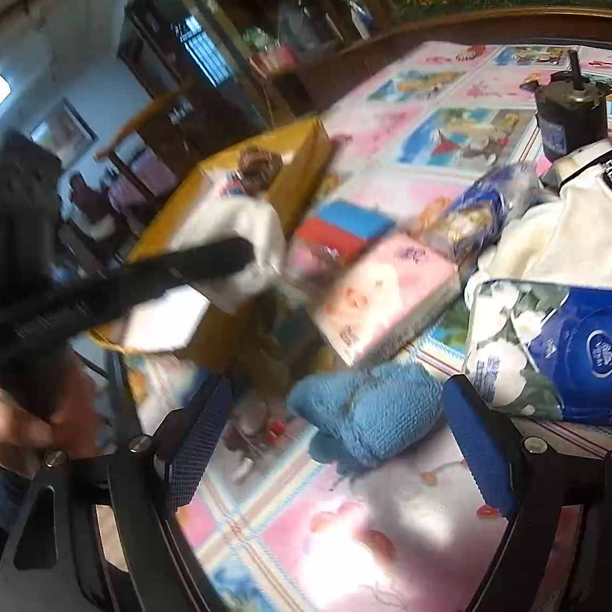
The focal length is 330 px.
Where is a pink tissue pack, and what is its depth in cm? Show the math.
Location: (401, 285)
Edges: (333, 347), (436, 253)
Size in pixels = sqrt((436 - 333)^2 + (347 - 253)^2) = 139 px
Actual size: about 7.6 cm
Depth = focal length * actual size / size in pixels = 330 * 7.6 / 139 = 18.0 cm
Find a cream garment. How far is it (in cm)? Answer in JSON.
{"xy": [578, 239], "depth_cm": 11.6}
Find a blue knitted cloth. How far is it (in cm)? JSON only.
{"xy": [366, 414], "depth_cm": 11.8}
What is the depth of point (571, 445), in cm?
10.1
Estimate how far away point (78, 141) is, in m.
3.315
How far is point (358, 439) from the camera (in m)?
0.113
